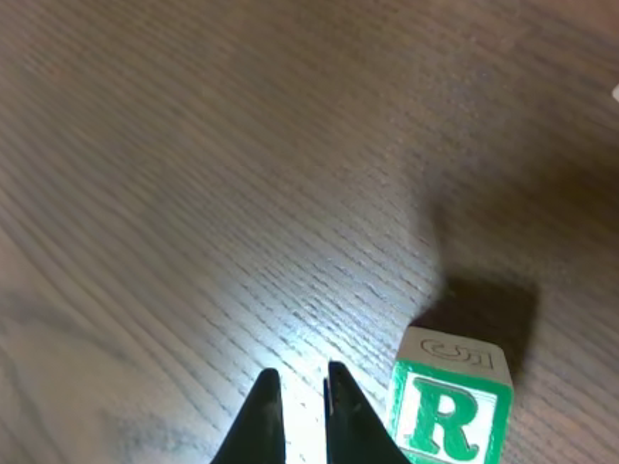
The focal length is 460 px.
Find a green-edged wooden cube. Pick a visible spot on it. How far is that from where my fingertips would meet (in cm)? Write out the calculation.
Where the fingertips would meet: at (290, 405), depth ≈ 9.5 cm
Green-edged wooden cube: at (452, 386), depth ≈ 11.8 cm
Forward = object depth − fingertip depth = 11.8 − 9.5 = 2.3 cm
Right of the fingertips ≈ 4.2 cm
Down from the fingertips ≈ 0.4 cm
Straight-line distance = √(forward² + right² + down²) = √(2.3² + 4.2² + 0.4²) = 4.8 cm
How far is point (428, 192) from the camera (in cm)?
14.4
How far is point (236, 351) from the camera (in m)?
0.17
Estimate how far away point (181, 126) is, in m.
0.17
